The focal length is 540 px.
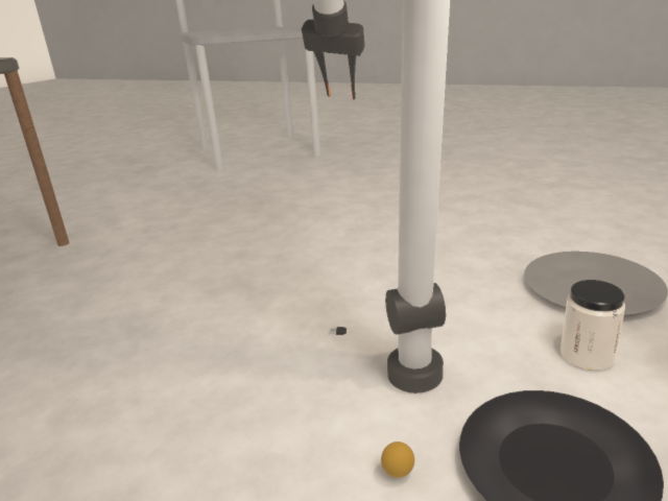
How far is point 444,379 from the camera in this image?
839 mm

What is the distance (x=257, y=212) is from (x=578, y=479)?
1.15m

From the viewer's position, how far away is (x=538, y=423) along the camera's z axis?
731mm

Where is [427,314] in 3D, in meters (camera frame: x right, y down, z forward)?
(0.135, 0.092, 0.767)

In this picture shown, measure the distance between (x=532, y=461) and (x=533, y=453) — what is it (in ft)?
0.05

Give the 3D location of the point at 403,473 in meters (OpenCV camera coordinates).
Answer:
(0.085, 0.274, 0.655)

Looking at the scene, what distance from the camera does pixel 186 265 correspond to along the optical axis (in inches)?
50.62

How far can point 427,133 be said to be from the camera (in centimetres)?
63.4

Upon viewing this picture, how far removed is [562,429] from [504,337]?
23.0 cm

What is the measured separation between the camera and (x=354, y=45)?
0.97 meters

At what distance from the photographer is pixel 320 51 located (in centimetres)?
99.8

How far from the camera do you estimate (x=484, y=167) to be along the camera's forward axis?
1.85 meters

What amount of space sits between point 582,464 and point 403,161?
1.463 feet

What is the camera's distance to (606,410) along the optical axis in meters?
0.72

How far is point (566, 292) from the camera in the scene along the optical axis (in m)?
1.04

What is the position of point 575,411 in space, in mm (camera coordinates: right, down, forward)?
(339, 226, 733)

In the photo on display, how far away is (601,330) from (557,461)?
8.89 inches

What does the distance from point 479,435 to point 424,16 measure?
52.7 cm
